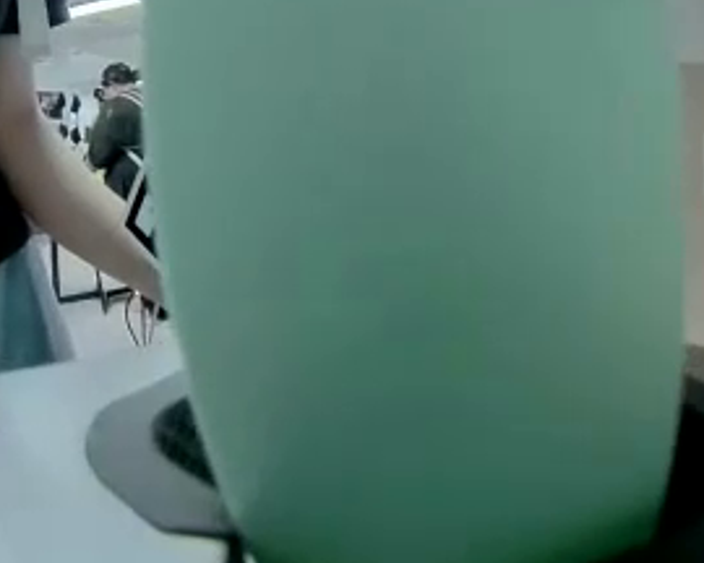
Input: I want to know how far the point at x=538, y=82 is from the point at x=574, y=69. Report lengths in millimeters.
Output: About 5 millimeters, straight-line.
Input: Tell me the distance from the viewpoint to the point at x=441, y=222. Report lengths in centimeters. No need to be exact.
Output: The point at x=441, y=222 sits about 4 centimeters away.
